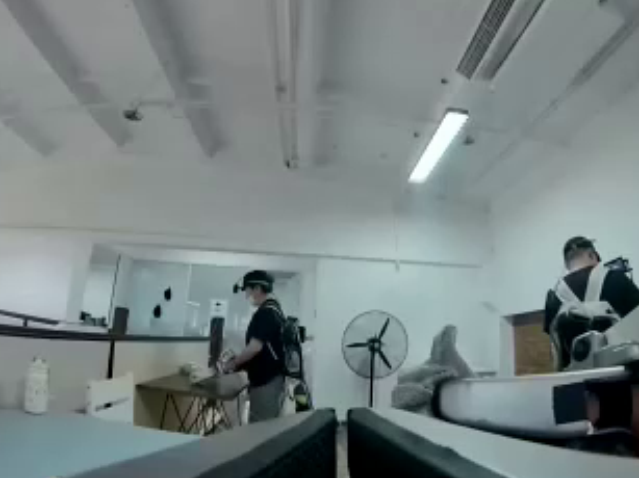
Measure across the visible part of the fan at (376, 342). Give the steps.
Actual size ≈ 73.9 cm
Opposite edges: (354, 373), (395, 317)
Size in pixels = √((395 - 354)² + (373 - 317)²) = 69 px
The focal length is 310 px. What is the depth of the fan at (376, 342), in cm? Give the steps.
Distance from the camera = focal length · actual size / size in pixels = 310 · 73.9 / 69 = 332.0 cm
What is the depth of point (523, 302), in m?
2.93
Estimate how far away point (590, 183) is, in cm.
224.7
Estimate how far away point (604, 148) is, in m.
2.08
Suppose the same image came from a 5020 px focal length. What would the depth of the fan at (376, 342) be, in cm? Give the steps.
Distance from the camera = focal length · actual size / size in pixels = 5020 · 73.9 / 69 = 5376.5 cm
